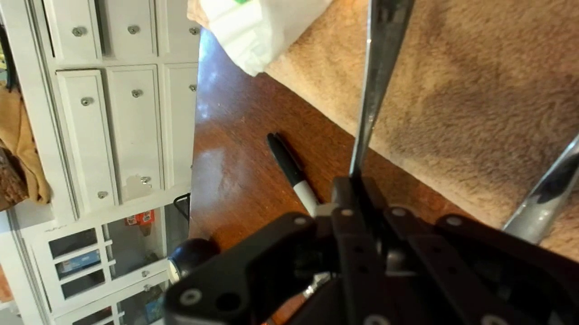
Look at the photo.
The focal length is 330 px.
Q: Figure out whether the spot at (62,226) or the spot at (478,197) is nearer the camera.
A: the spot at (478,197)
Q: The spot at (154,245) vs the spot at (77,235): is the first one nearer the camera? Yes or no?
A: no
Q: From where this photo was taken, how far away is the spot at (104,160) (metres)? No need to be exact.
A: 1.5 m
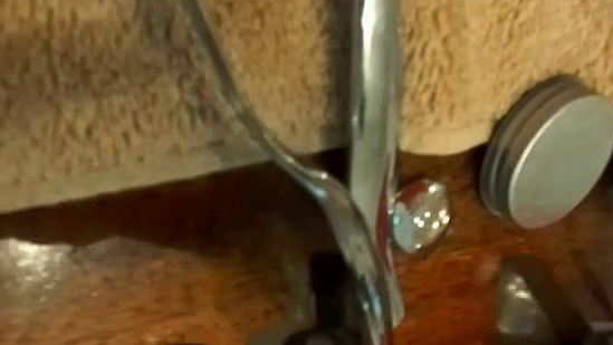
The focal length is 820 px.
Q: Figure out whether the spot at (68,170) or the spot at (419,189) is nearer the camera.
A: the spot at (68,170)
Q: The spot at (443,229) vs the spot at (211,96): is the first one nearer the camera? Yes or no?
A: no
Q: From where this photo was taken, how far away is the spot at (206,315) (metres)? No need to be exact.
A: 0.2 m
